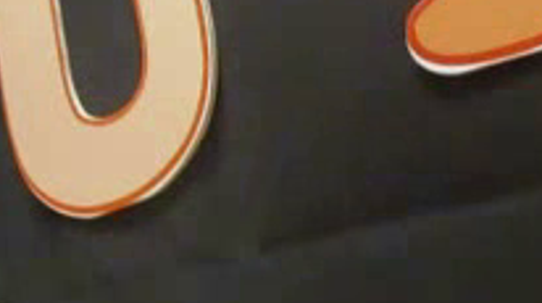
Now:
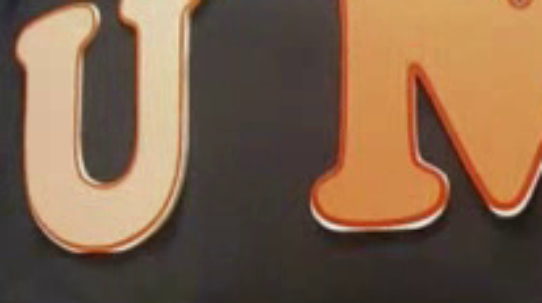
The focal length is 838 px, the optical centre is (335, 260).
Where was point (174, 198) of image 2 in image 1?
[210, 101]
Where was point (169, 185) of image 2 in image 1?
[199, 86]
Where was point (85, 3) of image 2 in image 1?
out of view
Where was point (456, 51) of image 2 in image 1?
out of view
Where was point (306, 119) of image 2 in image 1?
out of view
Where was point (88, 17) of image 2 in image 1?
out of view
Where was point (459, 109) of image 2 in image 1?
out of view
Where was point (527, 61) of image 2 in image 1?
out of view
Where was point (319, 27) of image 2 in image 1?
out of view
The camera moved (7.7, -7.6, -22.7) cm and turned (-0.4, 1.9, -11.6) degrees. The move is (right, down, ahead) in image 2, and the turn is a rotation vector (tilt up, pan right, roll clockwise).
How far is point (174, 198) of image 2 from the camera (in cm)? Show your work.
Same point in image 1: (210, 101)
Lens distortion: too large to triangulate
Depth by eye ~ 78.6 cm
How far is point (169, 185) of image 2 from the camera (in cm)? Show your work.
Same point in image 1: (199, 86)
Lens distortion: too large to triangulate
Depth by eye ~ 79.0 cm
